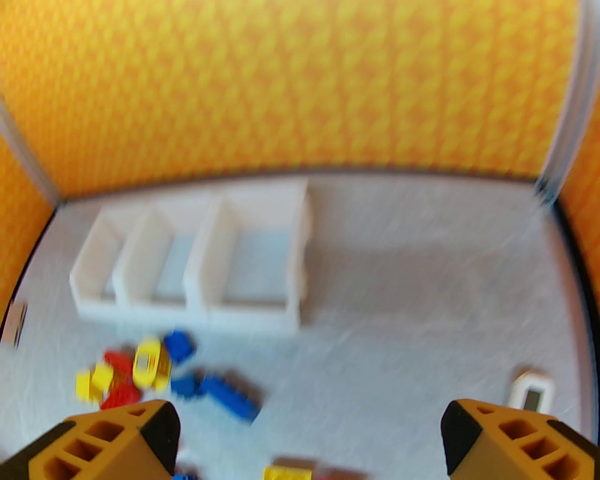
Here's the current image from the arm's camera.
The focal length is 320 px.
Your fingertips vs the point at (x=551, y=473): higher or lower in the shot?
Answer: The fingertips are higher in the shot.
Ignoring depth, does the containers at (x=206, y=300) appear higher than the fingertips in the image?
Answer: Yes.
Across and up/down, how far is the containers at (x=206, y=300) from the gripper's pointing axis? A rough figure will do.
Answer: Shift 11 cm left and 12 cm down.
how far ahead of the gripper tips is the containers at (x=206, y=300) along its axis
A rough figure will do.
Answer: Roughly 24 cm.
